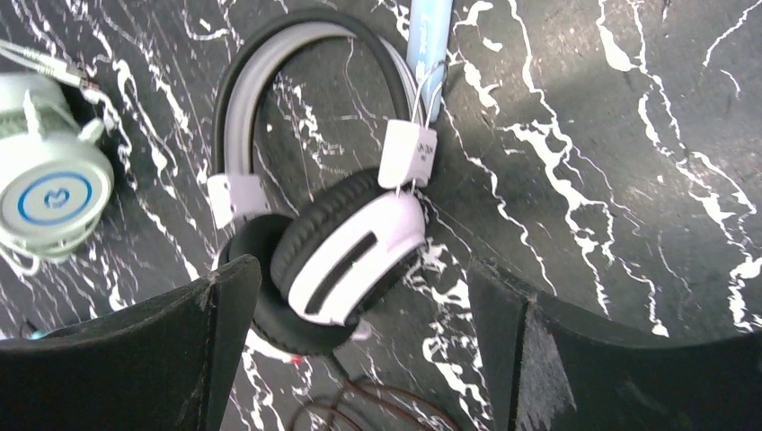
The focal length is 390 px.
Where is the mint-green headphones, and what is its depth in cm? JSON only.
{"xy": [49, 193], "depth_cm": 31.0}
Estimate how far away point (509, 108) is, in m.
0.23
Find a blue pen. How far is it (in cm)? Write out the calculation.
Position in the image: (429, 45)
Opposite edges: (406, 58), (445, 62)
Size in the image = sqrt((445 - 406)^2 + (62 - 58)^2) = 39 px
Real size ≈ 2.3 cm
Depth = focal length * real size / size in the image = 390 * 2.3 / 39 = 23.0 cm
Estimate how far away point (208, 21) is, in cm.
28.6
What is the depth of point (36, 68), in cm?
33.6
